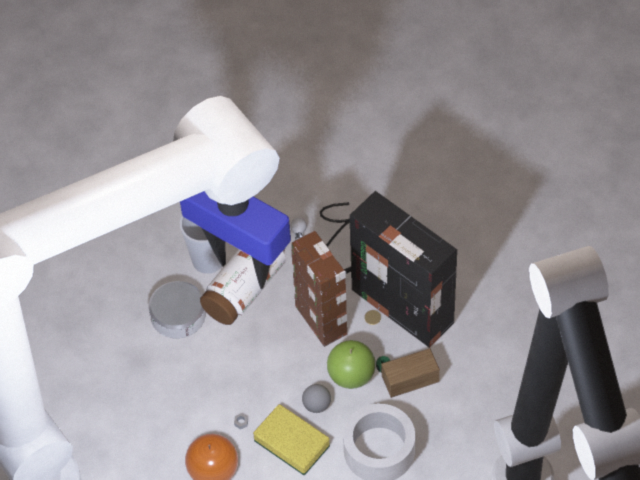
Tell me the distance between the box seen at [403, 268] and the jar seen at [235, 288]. 0.9 feet
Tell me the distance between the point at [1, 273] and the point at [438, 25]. 4.0 feet
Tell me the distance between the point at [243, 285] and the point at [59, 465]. 1.2 feet
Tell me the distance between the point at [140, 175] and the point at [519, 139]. 3.0 feet
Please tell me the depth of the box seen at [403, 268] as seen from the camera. 10.4 feet
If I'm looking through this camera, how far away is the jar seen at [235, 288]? 10.1 feet
